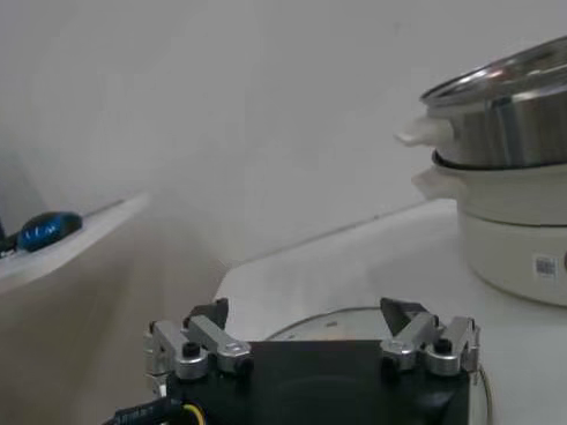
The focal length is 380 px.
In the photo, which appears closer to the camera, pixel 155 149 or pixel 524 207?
pixel 524 207

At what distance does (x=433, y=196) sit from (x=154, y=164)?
0.54 meters

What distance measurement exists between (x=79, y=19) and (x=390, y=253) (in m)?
0.68

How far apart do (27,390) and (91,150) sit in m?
0.62

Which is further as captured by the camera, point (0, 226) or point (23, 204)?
point (23, 204)

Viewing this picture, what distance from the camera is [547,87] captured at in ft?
0.90

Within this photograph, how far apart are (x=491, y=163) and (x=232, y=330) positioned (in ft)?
1.27

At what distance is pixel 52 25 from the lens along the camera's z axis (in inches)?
26.92

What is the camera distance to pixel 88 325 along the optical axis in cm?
84.2

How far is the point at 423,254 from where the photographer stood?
54.6cm

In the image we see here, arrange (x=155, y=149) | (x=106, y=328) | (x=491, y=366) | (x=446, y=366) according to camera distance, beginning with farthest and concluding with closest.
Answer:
1. (x=106, y=328)
2. (x=155, y=149)
3. (x=491, y=366)
4. (x=446, y=366)

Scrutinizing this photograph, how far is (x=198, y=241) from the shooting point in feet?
2.56

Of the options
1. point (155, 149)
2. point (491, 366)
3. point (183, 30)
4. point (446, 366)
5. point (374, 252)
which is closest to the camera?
point (446, 366)

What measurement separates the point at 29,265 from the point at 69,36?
0.49 m

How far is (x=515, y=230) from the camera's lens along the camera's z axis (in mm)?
344

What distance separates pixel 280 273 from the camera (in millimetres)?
669

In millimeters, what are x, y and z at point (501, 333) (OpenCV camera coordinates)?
(203, 112, 348)

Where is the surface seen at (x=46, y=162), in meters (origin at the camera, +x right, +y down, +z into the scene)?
(-0.470, -0.099, 0.751)

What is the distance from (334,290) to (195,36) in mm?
501

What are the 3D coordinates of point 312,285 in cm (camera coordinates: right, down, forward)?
(4.4, 11.2, 58.1)

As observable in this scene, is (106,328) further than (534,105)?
Yes

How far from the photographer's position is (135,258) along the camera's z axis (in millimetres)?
796

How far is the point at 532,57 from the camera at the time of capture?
1.566 feet
